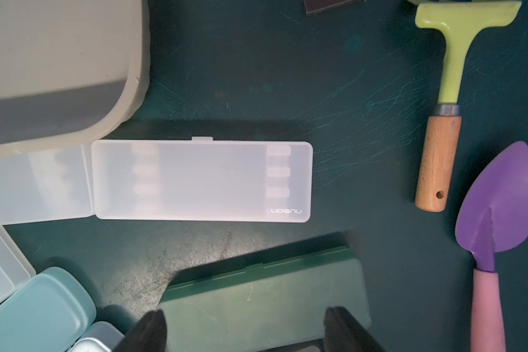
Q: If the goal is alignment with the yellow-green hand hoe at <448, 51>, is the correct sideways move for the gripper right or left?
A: right
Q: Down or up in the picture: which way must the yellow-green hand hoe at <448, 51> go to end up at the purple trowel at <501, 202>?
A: down
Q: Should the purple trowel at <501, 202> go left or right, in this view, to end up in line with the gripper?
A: left
